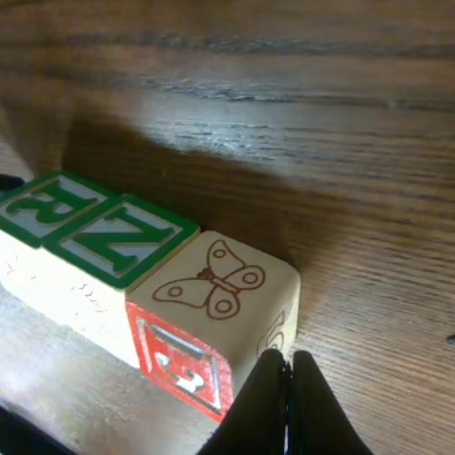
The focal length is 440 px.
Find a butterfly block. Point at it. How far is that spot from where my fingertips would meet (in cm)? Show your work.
Where the fingertips would meet: at (283, 371), depth ≈ 9.5 cm
Butterfly block: at (212, 311), depth ≈ 9.8 cm
Ahead = object depth − fingertip depth = 9.8 − 9.5 = 0.3 cm
Right of the fingertips ≈ -1.6 cm
Down from the fingertips ≈ -1.2 cm
Straight-line distance = √(ahead² + right² + down²) = √(0.3² + (-1.6)² + (-1.2)²) = 2.0 cm
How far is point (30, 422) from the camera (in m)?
0.394
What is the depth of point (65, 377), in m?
0.265
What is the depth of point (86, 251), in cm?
11.0
